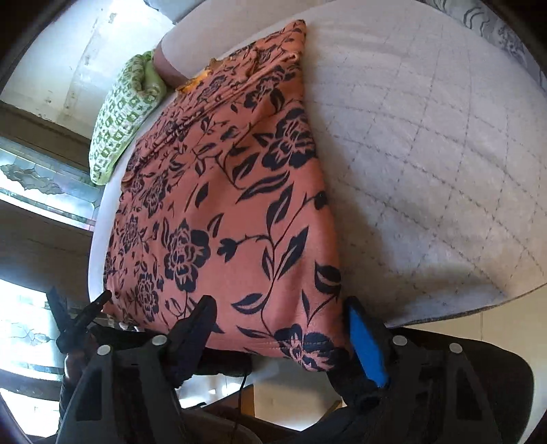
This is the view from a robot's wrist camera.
Operator: Which one is more distant from the lens: the surface at [274, 327] or the surface at [409, 349]?
1. the surface at [274, 327] 2. the surface at [409, 349]
Robot: 1.
Operator: Which one is more distant from the lens: the surface at [108, 290] or the surface at [377, 248]?
1. the surface at [377, 248] 2. the surface at [108, 290]
Robot: 2.
Operator: distance camera the surface at [375, 210]
1. 11.9 centimeters 2. 7.6 centimeters 3. 18.6 centimeters 4. 4.9 centimeters
Robot: 1.
Operator: depth from camera for the surface at [375, 253]
1. 2.6 centimeters 2. 11.5 centimeters 3. 5.4 centimeters 4. 1.2 centimeters
Robot: 2.
Operator: Q: distance between the surface at [377, 248] and the surface at [375, 253]?
Robot: 0.3 centimeters
